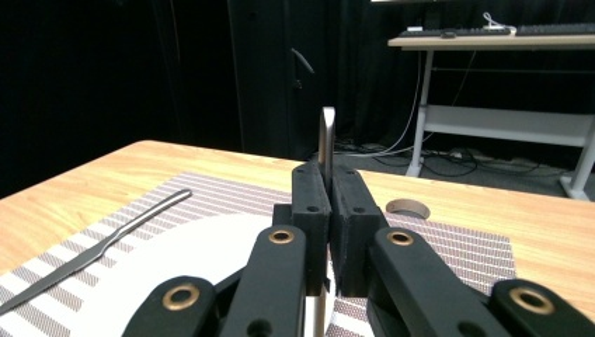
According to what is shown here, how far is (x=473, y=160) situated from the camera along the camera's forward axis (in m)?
1.78

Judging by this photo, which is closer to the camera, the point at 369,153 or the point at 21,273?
the point at 21,273

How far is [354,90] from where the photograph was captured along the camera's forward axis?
2.00 m

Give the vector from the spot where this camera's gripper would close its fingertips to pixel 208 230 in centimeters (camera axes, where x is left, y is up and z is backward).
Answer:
(10.4, -6.1, -21.6)

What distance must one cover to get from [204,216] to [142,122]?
1.19 metres

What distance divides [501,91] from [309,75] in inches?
39.35

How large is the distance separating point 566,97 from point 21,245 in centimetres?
198.5

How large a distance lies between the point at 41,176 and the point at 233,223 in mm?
1092

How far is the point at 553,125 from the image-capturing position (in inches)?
54.44

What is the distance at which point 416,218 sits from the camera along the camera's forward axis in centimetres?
34.6

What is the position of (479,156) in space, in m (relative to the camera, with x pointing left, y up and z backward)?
(-1.094, 0.070, -1.821)

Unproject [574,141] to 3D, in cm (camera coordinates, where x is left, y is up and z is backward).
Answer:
(-124.2, 12.2, -135.5)

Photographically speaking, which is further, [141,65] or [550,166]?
[550,166]

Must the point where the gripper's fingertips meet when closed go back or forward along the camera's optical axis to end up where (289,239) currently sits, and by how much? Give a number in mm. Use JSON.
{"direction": "back", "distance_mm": 43}

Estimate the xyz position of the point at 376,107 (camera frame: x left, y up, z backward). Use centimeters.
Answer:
(-50.6, 38.6, -193.3)

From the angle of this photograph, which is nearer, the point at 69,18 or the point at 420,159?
the point at 69,18

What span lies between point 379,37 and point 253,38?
2.588 feet

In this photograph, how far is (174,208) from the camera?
397mm

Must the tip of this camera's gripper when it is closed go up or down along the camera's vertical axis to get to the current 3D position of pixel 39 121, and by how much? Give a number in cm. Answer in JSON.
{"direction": "up", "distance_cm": 16.5}

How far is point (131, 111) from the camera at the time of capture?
1320 mm

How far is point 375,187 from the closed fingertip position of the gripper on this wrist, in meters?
0.32

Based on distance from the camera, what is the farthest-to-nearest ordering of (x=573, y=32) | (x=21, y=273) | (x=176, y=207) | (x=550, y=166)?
1. (x=550, y=166)
2. (x=573, y=32)
3. (x=176, y=207)
4. (x=21, y=273)

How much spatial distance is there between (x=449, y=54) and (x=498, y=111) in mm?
394

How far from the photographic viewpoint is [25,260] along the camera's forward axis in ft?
1.06

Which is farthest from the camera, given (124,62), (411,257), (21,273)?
(124,62)

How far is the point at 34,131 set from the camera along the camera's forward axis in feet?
3.34

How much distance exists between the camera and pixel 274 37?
1.40 m
